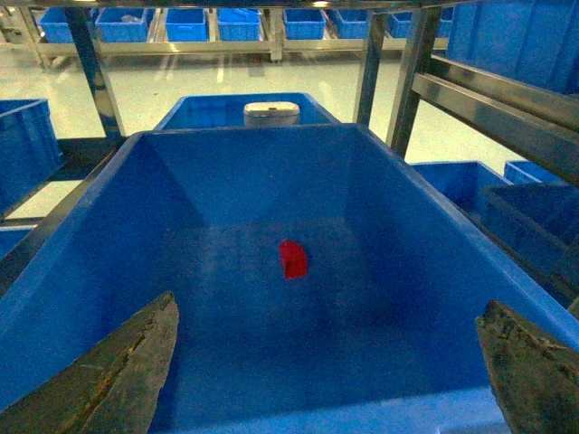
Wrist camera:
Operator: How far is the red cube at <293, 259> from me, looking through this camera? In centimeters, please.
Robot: 50.6
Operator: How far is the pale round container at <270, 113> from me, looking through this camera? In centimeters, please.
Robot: 84.3
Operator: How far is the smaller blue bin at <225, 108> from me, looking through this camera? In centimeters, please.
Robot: 97.0
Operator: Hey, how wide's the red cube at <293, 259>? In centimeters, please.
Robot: 4.0
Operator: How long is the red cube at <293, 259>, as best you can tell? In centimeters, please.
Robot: 5.6
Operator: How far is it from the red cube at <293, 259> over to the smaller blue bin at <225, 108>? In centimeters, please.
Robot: 61.7
